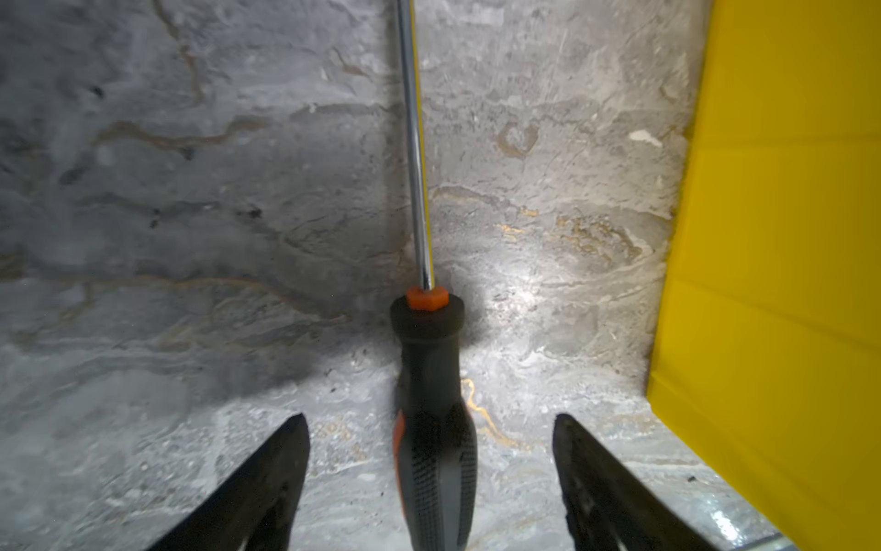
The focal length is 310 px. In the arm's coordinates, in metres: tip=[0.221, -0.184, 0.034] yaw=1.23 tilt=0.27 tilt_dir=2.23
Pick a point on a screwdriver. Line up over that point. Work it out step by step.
Screwdriver: at (432, 430)
Spot straight below the gripper: (429, 424)
Offset right in the picture ≈ 0.001 m
Offset up in the picture ≈ -0.002 m
Picture right, in the arm's axes = (cos(yaw), sin(yaw)) = (cos(1.23), sin(1.23)) = (0.334, 0.942)
Picture up, in the arm's axes = (-sin(yaw), cos(yaw)) = (-0.942, 0.334)
Move = offset right * picture right + offset up * picture up = 0.001 * (0.334, 0.942) + (-0.002) * (-0.942, 0.334) = (0.002, 0.000) m
Goal = tip + move = (0.221, -0.184) + (0.002, 0.000) = (0.223, -0.184) m
Distance to move = sqrt(0.002^2 + 0.000^2) = 0.002 m
Lined up already (within 0.02 m)? 0.002 < 0.02, so yes
